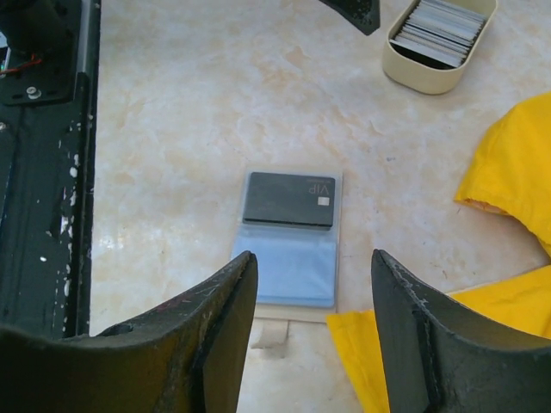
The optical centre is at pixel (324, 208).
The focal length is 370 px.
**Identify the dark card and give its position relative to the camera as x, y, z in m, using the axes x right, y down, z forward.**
(-0.034, -0.009, 0.368)

